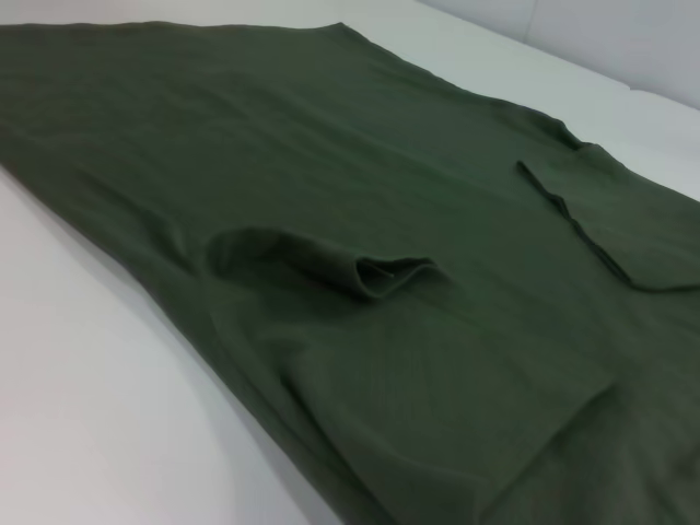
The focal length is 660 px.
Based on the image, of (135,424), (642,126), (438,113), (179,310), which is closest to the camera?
(135,424)

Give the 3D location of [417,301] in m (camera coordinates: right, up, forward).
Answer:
(0.039, -0.018, 0.350)

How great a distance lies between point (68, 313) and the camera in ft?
0.958

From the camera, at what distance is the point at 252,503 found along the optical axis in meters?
0.226

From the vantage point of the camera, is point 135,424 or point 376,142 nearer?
point 135,424

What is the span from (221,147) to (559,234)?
24.3 cm

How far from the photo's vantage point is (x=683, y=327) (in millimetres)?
384

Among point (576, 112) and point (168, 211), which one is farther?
point (576, 112)

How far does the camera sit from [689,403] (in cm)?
32.3

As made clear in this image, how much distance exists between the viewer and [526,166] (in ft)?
1.789

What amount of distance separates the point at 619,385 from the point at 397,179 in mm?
222

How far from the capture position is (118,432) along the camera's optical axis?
24.1cm

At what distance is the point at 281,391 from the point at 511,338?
0.422 feet

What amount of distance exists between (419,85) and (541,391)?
474mm

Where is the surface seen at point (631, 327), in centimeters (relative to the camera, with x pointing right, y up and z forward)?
(16.1, -3.4, 37.4)

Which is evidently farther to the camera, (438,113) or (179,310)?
(438,113)

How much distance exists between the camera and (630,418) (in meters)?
0.306

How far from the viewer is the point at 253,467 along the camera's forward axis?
23.9 centimetres

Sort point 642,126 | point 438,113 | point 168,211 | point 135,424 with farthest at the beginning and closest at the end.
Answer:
point 642,126
point 438,113
point 168,211
point 135,424

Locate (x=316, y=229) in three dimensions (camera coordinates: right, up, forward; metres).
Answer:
(-0.016, 0.023, 0.399)

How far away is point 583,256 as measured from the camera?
43.5 cm

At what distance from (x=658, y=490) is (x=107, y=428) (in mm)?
217

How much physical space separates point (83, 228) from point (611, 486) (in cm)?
27.6
